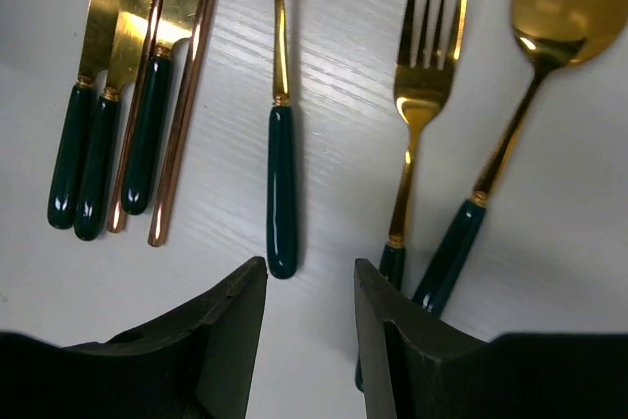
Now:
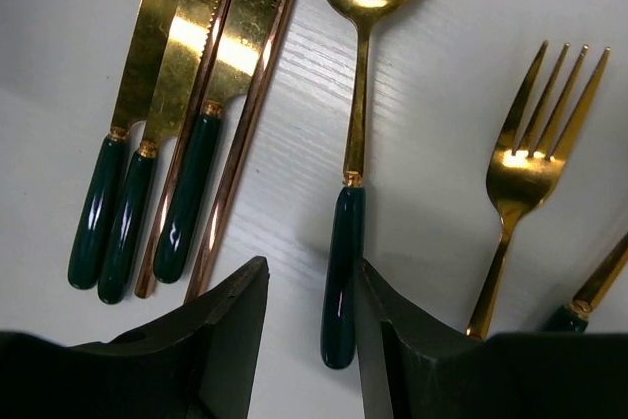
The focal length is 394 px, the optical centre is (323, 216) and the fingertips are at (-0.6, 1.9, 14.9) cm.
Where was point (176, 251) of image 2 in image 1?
[139, 183]
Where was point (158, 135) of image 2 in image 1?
[119, 80]
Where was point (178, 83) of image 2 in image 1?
[133, 32]
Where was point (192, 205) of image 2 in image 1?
[151, 142]
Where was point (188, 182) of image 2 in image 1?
[145, 119]
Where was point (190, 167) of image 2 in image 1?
[146, 105]
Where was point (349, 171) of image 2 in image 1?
[277, 93]
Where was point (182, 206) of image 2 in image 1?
[142, 141]
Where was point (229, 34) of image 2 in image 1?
out of view
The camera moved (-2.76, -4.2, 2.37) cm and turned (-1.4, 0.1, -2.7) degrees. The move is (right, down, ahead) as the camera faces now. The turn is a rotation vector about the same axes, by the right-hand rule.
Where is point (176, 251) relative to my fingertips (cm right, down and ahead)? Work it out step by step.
In image 1: (139, 183)
Lens distortion: small
With the camera's turn undone = (139, 183) rotated by (1.4, -0.1, 2.7) degrees = (140, 165)
Parallax in y = 165 - 251 = -86 px
Pixels from centre = 165 - 216 = -51 px
Depth = (focal length * move down - pixels from centre * move ahead) / parallax = (394 * (-4.2) - (-51) * 2.37) / (-86) = (-1654.8 - (-120.87)) / (-86) = -1533.93 / (-86) = 17.8 cm
Right of the camera = (x - centre x) * depth / focal length = (176 - 323) * 17.8 / 394 = -6.6 cm
Down from the camera = (y - centre y) * depth / focal length = (251 - 216) * 17.8 / 394 = 1.6 cm
Offset = (right, down, depth) - fingertips = (-6.6, 1.6, 17.8) - (-0.6, 1.9, 14.9) = (-6.0, -0.3, 2.9) cm
If I closed now, would that point be between the fingertips? no
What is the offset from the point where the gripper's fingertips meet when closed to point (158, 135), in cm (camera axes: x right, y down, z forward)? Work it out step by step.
In image 1: (119, 80)
Lens distortion: small
With the camera's turn undone = (119, 80) rotated by (1.4, -0.1, 2.7) degrees = (123, 59)
Parallax in y = 59 - 135 = -76 px
Pixels from centre = 59 - 216 = -157 px
Depth = (focal length * move down - pixels from centre * move ahead) / parallax = (394 * (-4.2) - (-157) * 2.37) / (-76) = (-1654.8 - (-372.09)) / (-76) = -1282.71 / (-76) = 16.9 cm
Right of the camera = (x - centre x) * depth / focal length = (158 - 323) * 16.9 / 394 = -7.1 cm
Down from the camera = (y - centre y) * depth / focal length = (135 - 216) * 16.9 / 394 = -3.5 cm
Offset = (right, down, depth) - fingertips = (-7.1, -3.5, 16.9) - (-0.6, 1.9, 14.9) = (-6.5, -5.4, 2.0) cm
If I closed now, would that point be between the fingertips? no
